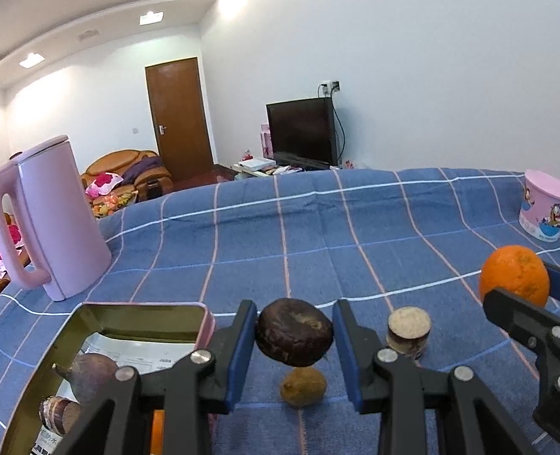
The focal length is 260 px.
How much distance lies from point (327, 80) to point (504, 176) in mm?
1472

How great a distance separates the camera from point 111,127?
312.6 cm

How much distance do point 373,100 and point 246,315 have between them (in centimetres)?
148.1

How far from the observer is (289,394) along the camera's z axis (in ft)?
0.428

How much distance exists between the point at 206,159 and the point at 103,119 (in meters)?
1.890

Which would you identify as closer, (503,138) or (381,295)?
(381,295)

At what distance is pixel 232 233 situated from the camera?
33.9 centimetres

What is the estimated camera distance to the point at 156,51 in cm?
305.8

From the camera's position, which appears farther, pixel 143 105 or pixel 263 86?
pixel 143 105

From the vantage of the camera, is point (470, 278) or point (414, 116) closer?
point (470, 278)

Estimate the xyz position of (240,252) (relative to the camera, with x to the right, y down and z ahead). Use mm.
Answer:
(-49, 31, 315)

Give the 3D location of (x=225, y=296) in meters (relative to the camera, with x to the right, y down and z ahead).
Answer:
(-0.054, 0.068, 0.246)

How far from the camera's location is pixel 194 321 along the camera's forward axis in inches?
7.13

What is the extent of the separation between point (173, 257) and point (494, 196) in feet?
1.628

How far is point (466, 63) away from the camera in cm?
71.8

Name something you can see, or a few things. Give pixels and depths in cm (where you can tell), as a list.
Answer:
- small round jar (409, 332): 14.6 cm
- pink kettle (46, 223)
- small yellow-brown fruit (303, 385): 13.2 cm
- purplish fruit (90, 376): 11.9 cm
- dark brown passion fruit (296, 338): 10.0 cm
- pink cartoon cup (545, 211)

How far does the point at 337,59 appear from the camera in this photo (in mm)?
1353

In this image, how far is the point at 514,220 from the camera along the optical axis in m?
0.293
